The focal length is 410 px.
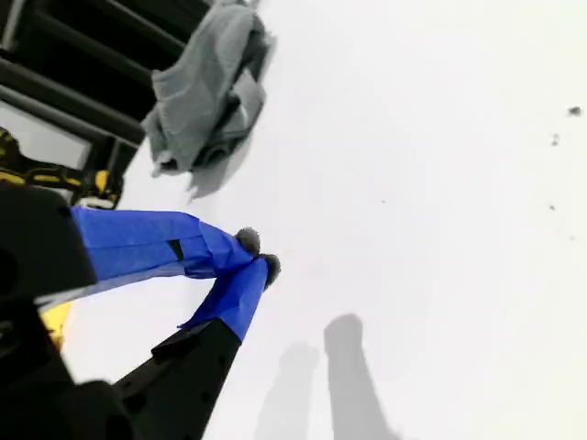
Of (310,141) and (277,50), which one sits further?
(277,50)

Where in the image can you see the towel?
(206,87)

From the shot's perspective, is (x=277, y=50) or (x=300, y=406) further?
(x=277, y=50)

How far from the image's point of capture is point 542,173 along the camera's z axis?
0.119 metres

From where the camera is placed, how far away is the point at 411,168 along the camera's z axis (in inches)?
6.44

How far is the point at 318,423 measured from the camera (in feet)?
0.502

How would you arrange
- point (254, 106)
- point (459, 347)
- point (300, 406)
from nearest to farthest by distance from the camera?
1. point (459, 347)
2. point (300, 406)
3. point (254, 106)

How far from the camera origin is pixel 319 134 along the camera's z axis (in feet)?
0.752

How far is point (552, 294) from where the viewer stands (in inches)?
4.16

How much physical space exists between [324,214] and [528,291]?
0.104 meters

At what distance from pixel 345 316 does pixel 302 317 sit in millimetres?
28

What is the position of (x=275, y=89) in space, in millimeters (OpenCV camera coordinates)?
(-15, -96, 309)

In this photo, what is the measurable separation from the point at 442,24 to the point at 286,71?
0.144m

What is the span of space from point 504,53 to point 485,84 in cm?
1.2

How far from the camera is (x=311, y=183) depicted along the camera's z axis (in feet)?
0.716

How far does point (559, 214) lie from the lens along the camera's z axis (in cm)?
11.2

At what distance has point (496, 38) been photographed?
0.152 meters

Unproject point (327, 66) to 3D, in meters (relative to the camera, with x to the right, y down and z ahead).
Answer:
(0.020, -0.093, 0.252)
